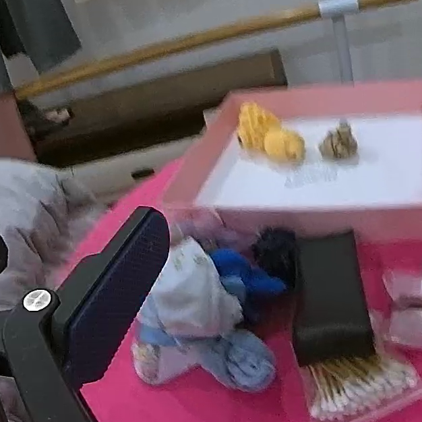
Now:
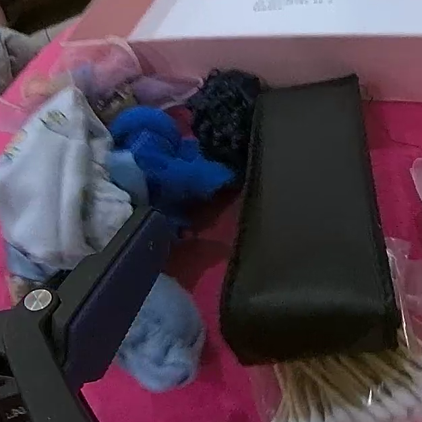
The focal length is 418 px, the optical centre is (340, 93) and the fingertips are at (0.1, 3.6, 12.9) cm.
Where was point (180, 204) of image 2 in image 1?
[257, 302]
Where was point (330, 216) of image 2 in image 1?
[339, 295]
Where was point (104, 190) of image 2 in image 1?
[225, 295]
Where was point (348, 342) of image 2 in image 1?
[352, 349]
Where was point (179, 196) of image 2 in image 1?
[259, 297]
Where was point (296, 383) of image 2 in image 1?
[324, 378]
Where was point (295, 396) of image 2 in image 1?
[324, 385]
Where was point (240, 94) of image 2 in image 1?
[286, 241]
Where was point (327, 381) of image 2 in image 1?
[340, 375]
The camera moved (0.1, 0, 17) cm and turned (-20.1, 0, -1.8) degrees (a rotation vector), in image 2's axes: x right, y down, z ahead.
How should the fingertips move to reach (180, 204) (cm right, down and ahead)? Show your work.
Match in image 1: (257, 302)
Lens distortion: significant, but it mostly cancels in the depth
Without the rotation = (257, 302) rotated by (20.1, 0, 1.8) degrees = (262, 138)
Disparity in x = 262 - 180 = 82 px
Pixels from centre = 262 - 340 = -78 px
Depth = (focal length × move right - pixels from centre × move ahead) / disparity = (418 × 0.1 - (-78) × 17) / 82 = (41.8 - (-1326)) / 82 = 1367.8 / 82 = 16.7 cm
Right of the camera ≈ -6.9 cm
Down from the camera ≈ 4.8 cm
Offset = (right, down, depth) - fingertips = (-6.9, 4.8, 16.7) - (0.1, 3.6, 12.9) = (-7.0, 1.2, 3.8) cm
Between the fingers? no
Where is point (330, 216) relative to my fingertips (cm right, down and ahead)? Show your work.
Match in image 1: (339, 295)
Lens distortion: too large to triangulate
Depth ≈ 14.2 cm
Right of the camera = (x - centre x) × depth / focal length = (330 - 340) × 14.2 / 418 = -0.3 cm
Down from the camera = (y - centre y) × depth / focal length = (216 - 93) × 14.2 / 418 = 4.2 cm
Offset = (right, down, depth) - fingertips = (-0.3, 4.2, 14.2) - (0.1, 3.6, 12.9) = (-0.4, 0.6, 1.3) cm
Between the fingers? maybe
